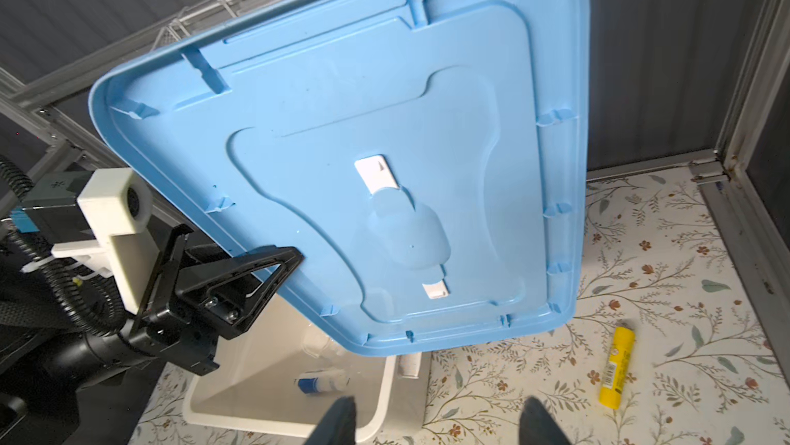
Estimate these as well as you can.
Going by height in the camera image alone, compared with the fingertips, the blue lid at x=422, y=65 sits higher.
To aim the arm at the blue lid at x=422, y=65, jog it 0 centimeters to the left and 7 centimeters up.
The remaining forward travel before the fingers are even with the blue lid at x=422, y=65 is 12 centimeters.
